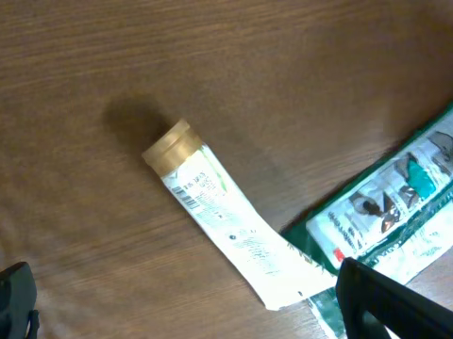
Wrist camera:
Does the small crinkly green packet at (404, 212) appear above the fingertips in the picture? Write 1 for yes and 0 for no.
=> 1
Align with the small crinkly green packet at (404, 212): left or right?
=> right
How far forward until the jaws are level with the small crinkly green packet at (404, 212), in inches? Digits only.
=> 7.9
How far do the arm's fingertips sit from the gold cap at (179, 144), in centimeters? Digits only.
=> 15.3
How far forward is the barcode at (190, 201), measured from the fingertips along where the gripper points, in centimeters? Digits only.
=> 14.6
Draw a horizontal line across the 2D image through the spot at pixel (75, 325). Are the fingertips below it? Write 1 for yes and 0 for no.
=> 0
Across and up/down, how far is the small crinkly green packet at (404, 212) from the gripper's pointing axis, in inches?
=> 9.0 right, 4.3 down
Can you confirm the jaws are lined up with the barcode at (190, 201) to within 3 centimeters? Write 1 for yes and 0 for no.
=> 0
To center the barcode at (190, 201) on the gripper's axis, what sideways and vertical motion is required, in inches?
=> 0.1 right, 2.5 down
